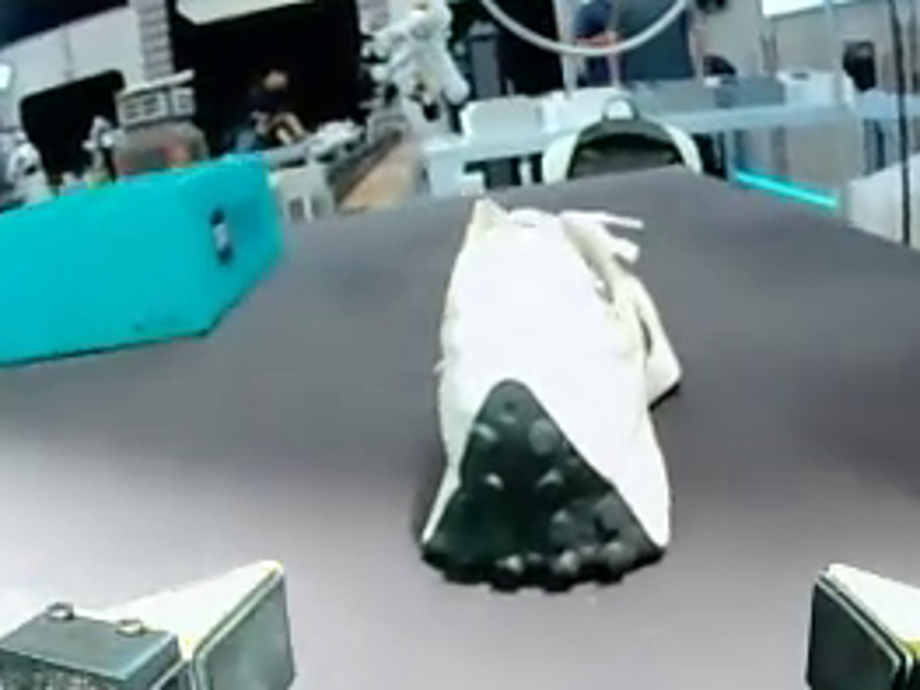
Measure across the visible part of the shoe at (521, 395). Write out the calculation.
Real size ≈ 7.6 cm
Edges: (440, 388), (649, 407)
Apparent size = sqrt((649 - 440)^2 + (407 - 388)^2) = 210 px
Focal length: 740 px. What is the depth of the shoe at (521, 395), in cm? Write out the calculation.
Depth = focal length * real size / apparent size = 740 * 7.6 / 210 = 26.8 cm
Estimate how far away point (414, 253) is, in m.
0.846
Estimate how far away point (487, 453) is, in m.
0.232
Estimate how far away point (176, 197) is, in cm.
57.7
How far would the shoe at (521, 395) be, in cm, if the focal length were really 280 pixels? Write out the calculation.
Depth = focal length * real size / apparent size = 280 * 7.6 / 210 = 10.1 cm
